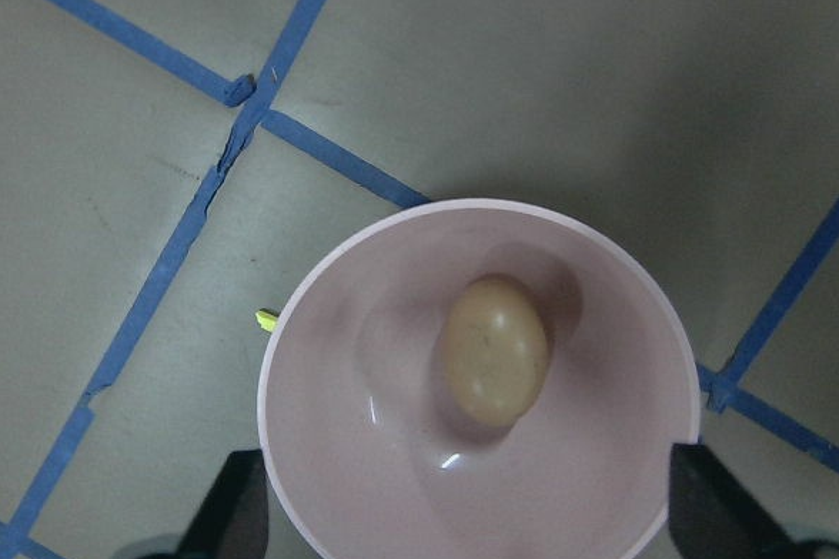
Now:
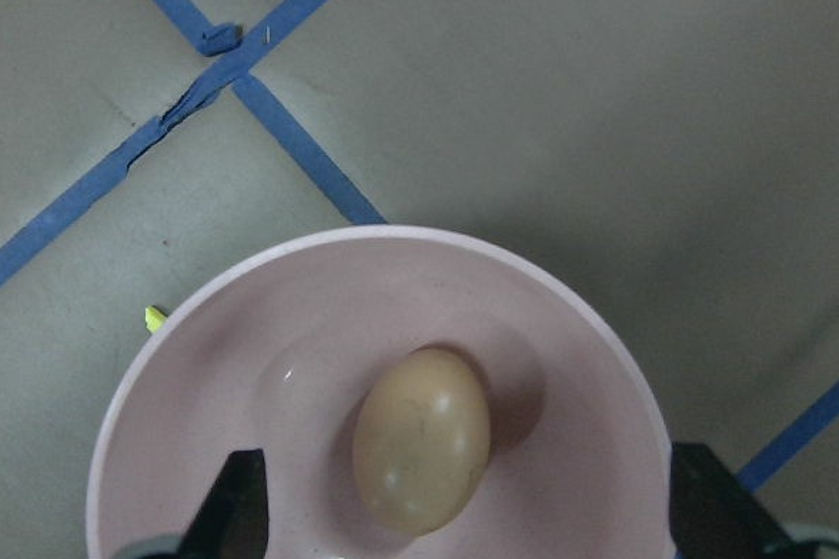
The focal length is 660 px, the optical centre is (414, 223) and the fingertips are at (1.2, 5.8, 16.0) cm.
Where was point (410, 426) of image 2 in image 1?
[478, 345]
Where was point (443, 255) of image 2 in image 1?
[468, 213]
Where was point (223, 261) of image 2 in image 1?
[301, 261]
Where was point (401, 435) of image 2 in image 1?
[474, 353]
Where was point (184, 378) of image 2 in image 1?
[302, 358]
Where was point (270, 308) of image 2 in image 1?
[347, 289]
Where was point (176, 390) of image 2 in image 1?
[299, 368]
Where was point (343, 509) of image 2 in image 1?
[451, 418]
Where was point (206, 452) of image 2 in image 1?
[335, 406]
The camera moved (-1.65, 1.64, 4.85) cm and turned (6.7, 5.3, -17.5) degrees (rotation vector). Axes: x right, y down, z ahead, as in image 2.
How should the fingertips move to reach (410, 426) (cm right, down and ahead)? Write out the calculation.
Same point in image 1: (478, 345)
Lens distortion: small
Corrected for the turn = (478, 345) rotated by (-6.7, -5.3, 17.5) degrees = (366, 430)
Shift in x = 366 - 410 = -44 px
Pixels from centre = 366 - 414 = -48 px
Depth = (focal length × move right - pixels from centre × move ahead) / shift = (660 × (-1.65) - (-48) × 4.85) / (-44) = (-1089 - (-232.8)) / (-44) = -856.2 / (-44) = 19.5 cm
Right of the camera = (x - centre x) × depth / focal length = (410 - 414) × 19.5 / 660 = -0.1 cm
Down from the camera = (y - centre y) × depth / focal length = (426 - 223) × 19.5 / 660 = 6.0 cm
Offset = (right, down, depth) - fingertips = (-0.1, 6.0, 19.5) - (1.2, 5.8, 16.0) = (-1.3, 0.2, 3.5) cm
Is that point where the fingertips would close? no
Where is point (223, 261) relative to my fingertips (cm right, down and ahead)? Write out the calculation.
Same point in image 1: (301, 261)
Lens distortion: small
Corrected for the turn = (301, 261) rotated by (-6.7, -5.3, 17.5) degrees = (218, 293)
Shift in y = 293 - 261 = 32 px
Pixels from centre = 293 - 223 = 70 px
Depth = (focal length × move down - pixels from centre × move ahead) / shift = (660 × 1.64 - 70 × 4.85) / 32 = (1082.4 - 339.5) / 32 = 742.9 / 32 = 23.2 cm
Right of the camera = (x - centre x) × depth / focal length = (223 - 414) × 23.2 / 660 = -6.7 cm
Down from the camera = (y - centre y) × depth / focal length = (261 - 223) × 23.2 / 660 = 1.3 cm
Offset = (right, down, depth) - fingertips = (-6.7, 1.3, 23.2) - (1.2, 5.8, 16.0) = (-7.9, -4.5, 7.2) cm
Is that point where the fingertips would close? no
